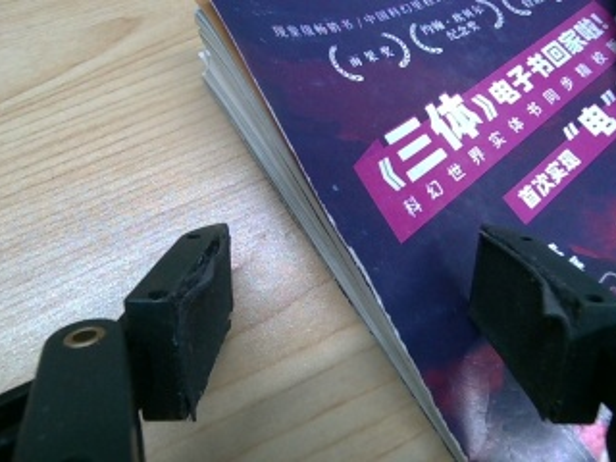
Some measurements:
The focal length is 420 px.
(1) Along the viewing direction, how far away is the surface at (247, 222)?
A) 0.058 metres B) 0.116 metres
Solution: B
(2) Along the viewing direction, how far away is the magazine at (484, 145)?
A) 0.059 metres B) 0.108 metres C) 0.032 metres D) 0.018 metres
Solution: B
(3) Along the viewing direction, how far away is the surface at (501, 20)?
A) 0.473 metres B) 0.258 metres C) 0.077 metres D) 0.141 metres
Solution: D
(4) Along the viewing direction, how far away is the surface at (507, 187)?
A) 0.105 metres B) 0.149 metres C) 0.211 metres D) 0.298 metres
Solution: A
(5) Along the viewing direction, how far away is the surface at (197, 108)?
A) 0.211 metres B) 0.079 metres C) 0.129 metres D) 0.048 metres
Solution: C
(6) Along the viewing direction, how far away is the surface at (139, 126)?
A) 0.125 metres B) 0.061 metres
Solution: A
